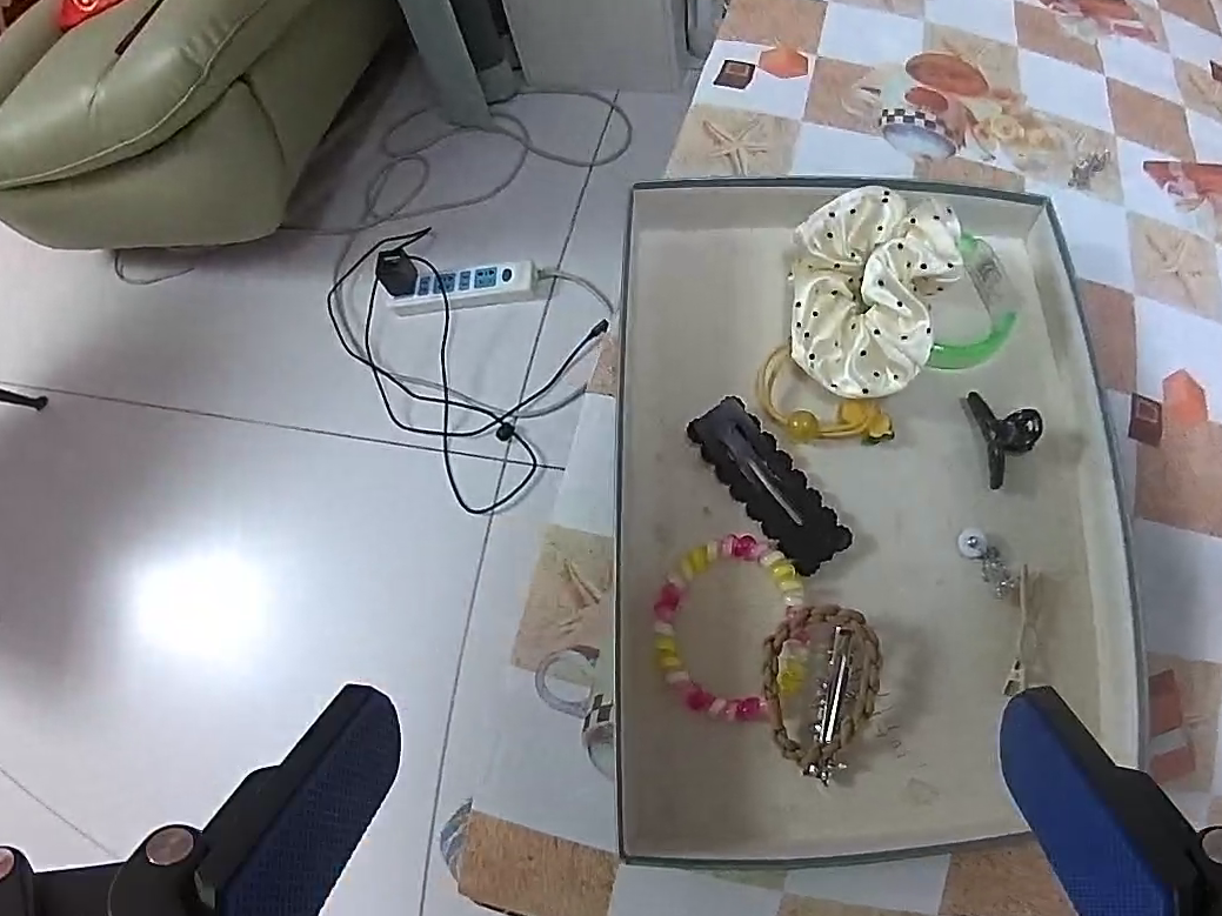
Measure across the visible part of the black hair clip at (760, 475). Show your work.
Physical size ≈ 7.9 cm
Opposite edges: (708, 411), (828, 559)
Size in pixels = sqrt((828 - 708)^2 + (559 - 411)^2) = 191 px
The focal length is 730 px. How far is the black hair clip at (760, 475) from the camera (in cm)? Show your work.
Distance from the camera = focal length * physical size / size in pixels = 730 * 7.9 / 191 = 30.2 cm
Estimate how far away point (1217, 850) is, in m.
0.06
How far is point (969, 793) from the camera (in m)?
0.27
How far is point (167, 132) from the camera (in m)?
0.63
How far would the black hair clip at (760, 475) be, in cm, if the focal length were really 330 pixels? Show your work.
Distance from the camera = focal length * physical size / size in pixels = 330 * 7.9 / 191 = 13.6 cm
